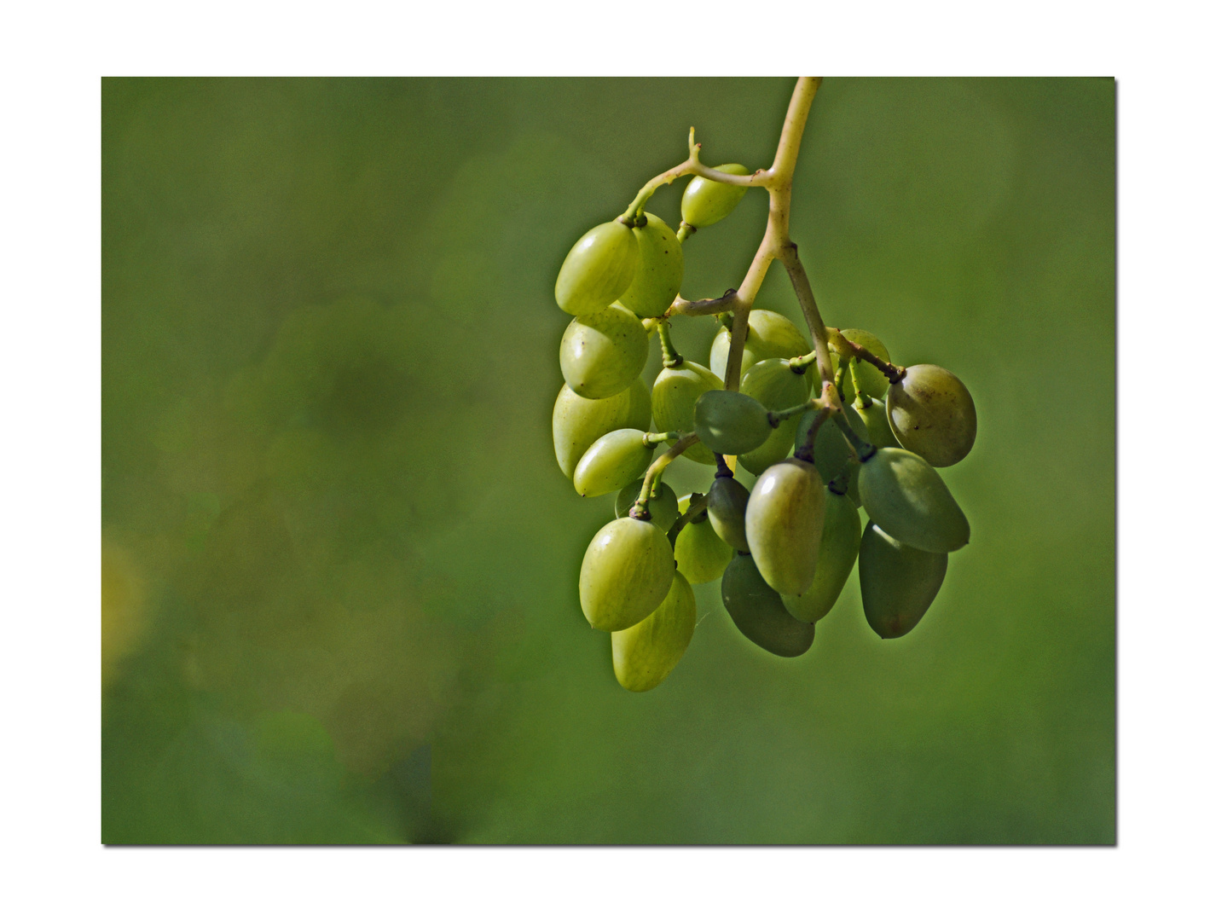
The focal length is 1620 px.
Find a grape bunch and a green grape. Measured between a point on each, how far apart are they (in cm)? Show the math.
Grape bunch: pixel (753, 424), depth: about 24.2 cm
Green grape: pixel (785, 524), depth: about 23.1 cm
Difference in the image plane: about 1.5 cm
Depth difference = 24.2 - 23.1 = 1.1 cm
Total distance = sqrt(difference in the image plane^2 + depth difference^2) = sqrt(1.5^2 + 1.1^2) = 1.9 cm
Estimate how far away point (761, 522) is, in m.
0.233
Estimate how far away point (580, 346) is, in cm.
25.5
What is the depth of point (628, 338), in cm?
25.6
